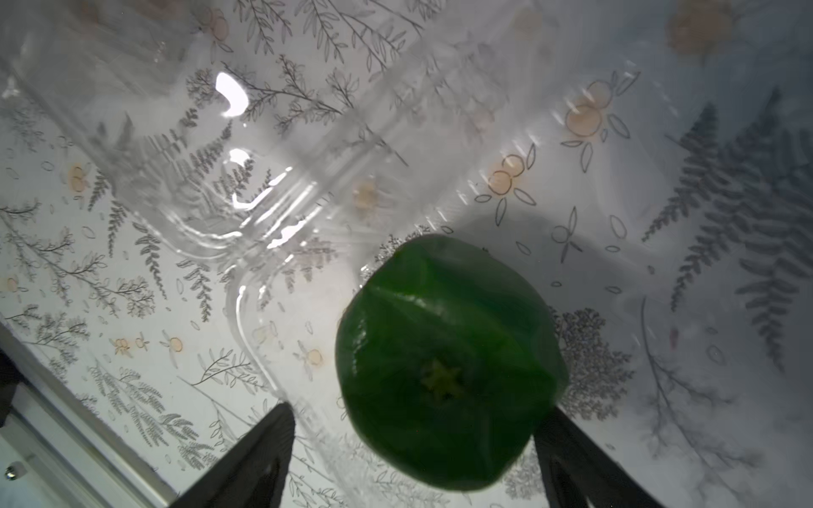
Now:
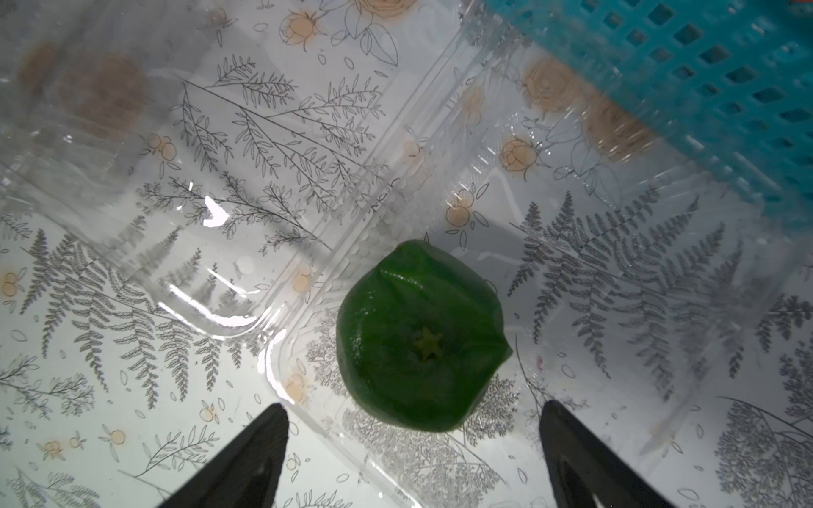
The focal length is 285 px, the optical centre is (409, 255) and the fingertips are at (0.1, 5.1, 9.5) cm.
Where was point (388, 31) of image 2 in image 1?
out of view
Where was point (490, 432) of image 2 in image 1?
[584, 411]
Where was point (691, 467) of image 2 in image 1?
out of view
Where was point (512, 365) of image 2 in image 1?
[632, 334]
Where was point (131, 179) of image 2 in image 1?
[182, 65]
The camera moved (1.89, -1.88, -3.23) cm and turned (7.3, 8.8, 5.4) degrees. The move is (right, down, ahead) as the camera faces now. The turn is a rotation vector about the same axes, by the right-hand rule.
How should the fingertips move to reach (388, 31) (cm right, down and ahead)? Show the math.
Same point in image 1: out of view, so can't triangulate
Depth by eye: about 15.9 cm
Right of the camera: about -1.2 cm
Down from the camera: about -11.7 cm
Offset = (right, down, depth) - fingertips = (-1.2, -11.7, 15.9) - (0.1, 5.1, 9.5) = (-1.3, -16.8, 6.4) cm
Between the fingers? no
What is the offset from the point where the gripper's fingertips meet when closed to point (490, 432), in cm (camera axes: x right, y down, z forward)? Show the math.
Same point in image 1: (584, 411)
Lens distortion: small
With the camera's turn undone = (584, 411) rotated by (-7.3, -8.8, -5.4) degrees = (554, 430)
Shift in x = 554 - 490 = 64 px
Pixels from centre = 554 - 409 = 145 px
Depth = (focal length * move right - pixels from centre * move ahead) / shift = (285 * 1.89 - 145 * (-3.23)) / 64 = (538.65 - (-468.35)) / 64 = 1007 / 64 = 15.7 cm
Right of the camera: about 4.5 cm
Down from the camera: about 9.0 cm
Offset = (right, down, depth) - fingertips = (4.5, 9.0, 15.7) - (0.1, 5.1, 9.5) = (4.4, 3.9, 6.2) cm
Between the fingers? no
